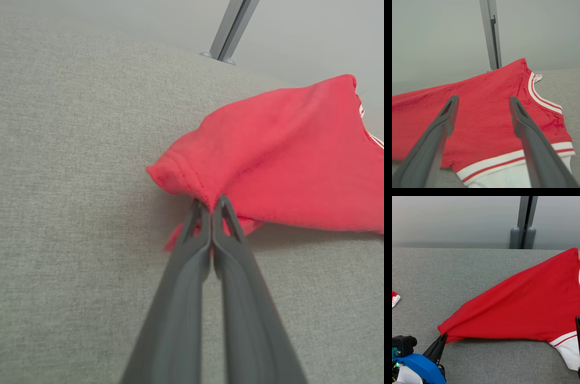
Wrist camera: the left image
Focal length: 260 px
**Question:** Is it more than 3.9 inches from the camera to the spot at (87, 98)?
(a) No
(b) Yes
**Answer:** (b) Yes

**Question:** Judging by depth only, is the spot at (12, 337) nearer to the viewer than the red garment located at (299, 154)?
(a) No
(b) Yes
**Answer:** (b) Yes

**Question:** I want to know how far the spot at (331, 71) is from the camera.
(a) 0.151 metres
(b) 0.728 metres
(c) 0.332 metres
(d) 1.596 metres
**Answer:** (b) 0.728 metres

